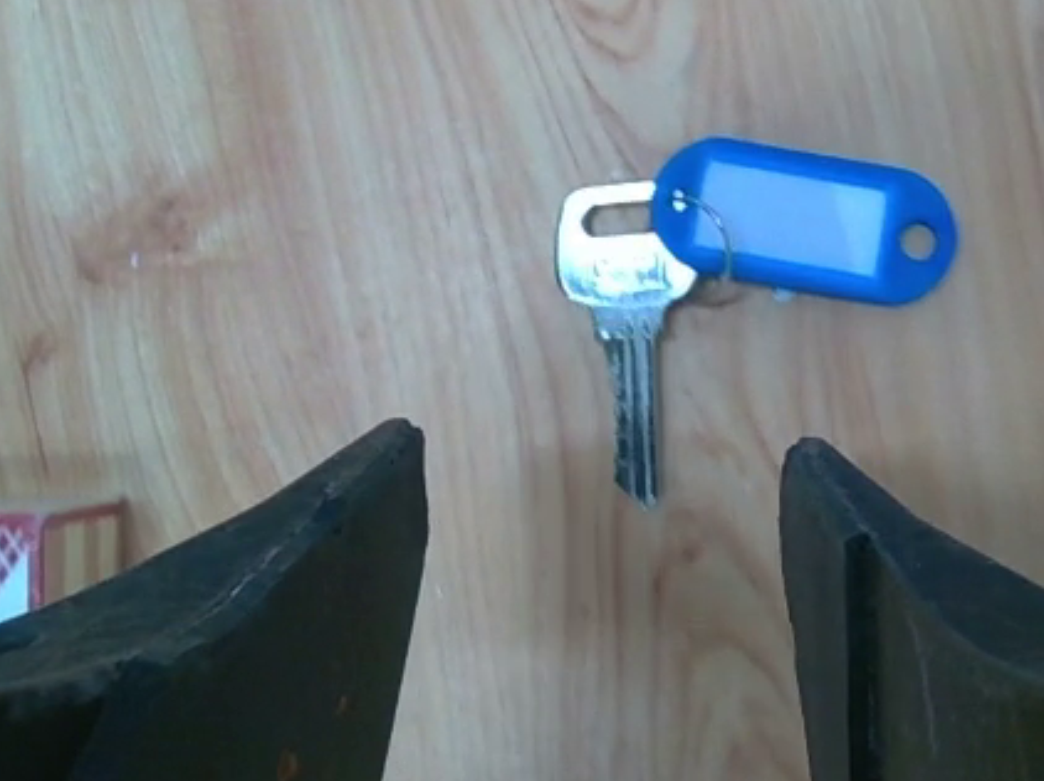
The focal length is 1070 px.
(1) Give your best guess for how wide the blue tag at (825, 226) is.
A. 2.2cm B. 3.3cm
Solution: A. 2.2cm
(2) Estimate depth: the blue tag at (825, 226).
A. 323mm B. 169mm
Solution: B. 169mm
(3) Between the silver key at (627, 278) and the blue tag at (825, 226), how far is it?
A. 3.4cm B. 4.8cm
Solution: A. 3.4cm
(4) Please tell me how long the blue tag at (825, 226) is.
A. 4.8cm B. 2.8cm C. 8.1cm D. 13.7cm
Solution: A. 4.8cm
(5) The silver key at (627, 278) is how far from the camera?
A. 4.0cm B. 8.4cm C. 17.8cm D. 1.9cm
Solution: C. 17.8cm
